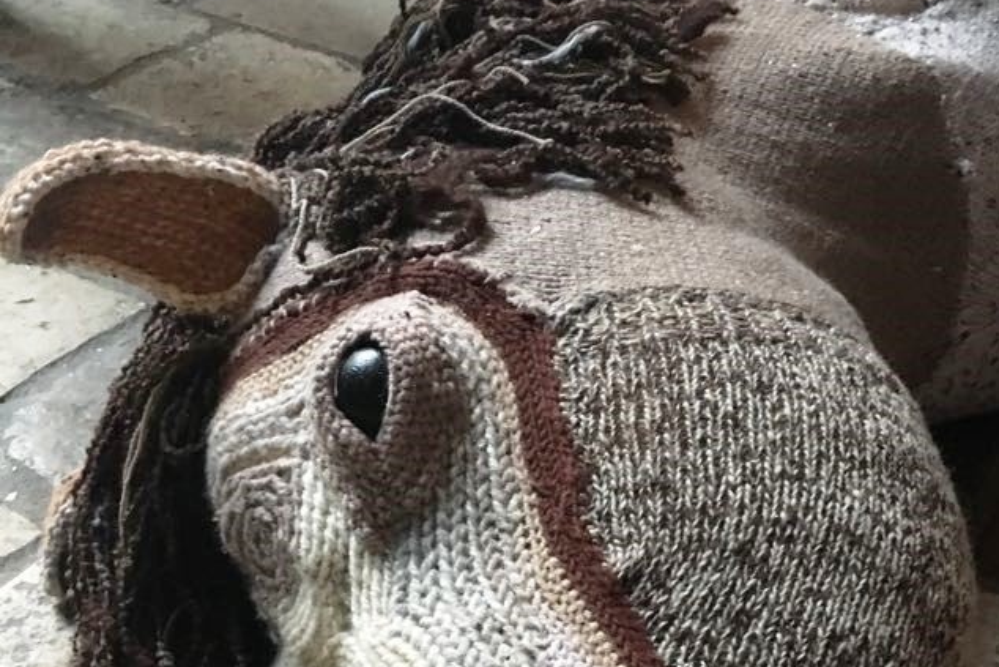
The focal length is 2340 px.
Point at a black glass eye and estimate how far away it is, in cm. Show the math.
Pixel: (363, 385)
Opposite edges: (361, 339), (371, 439)
Size in the image = sqrt((371 - 361)^2 + (439 - 339)^2) = 100 px
Real size ≈ 4.1 cm
Distance = focal length * real size / size in the image = 2340 * 4.1 / 100 = 95.9 cm
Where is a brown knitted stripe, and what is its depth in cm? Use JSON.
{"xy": [631, 634], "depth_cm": 90.4}
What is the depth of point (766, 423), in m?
0.962
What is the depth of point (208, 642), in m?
1.084
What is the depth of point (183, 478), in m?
1.087
